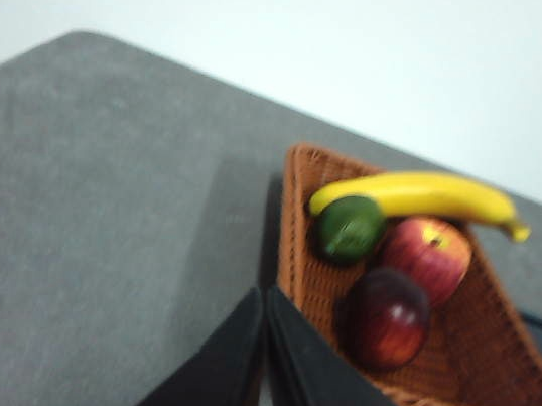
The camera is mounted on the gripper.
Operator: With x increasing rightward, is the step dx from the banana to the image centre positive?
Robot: No
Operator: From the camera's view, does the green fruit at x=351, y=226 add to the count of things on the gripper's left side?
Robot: No
